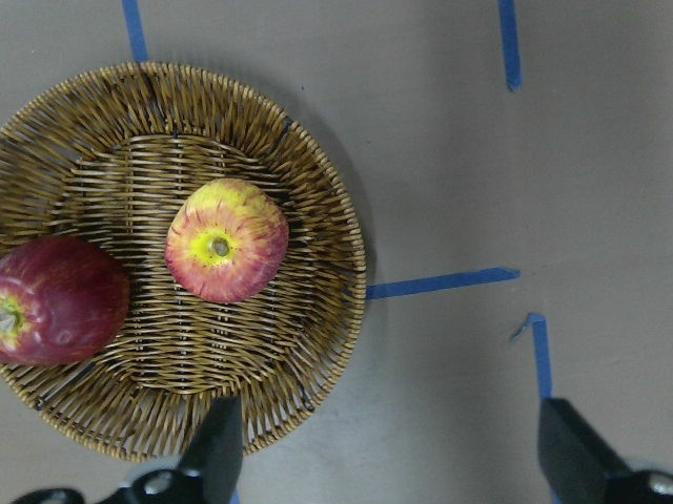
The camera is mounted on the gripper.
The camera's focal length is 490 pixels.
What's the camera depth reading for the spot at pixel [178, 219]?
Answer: 26.4 centimetres
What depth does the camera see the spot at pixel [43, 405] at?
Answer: 31.4 centimetres
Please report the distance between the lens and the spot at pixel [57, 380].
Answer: 32.5 centimetres
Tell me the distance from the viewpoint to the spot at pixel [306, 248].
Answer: 32.8 centimetres
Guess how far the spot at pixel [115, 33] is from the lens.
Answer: 31.8 centimetres
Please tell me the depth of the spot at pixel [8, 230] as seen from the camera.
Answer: 31.6 centimetres
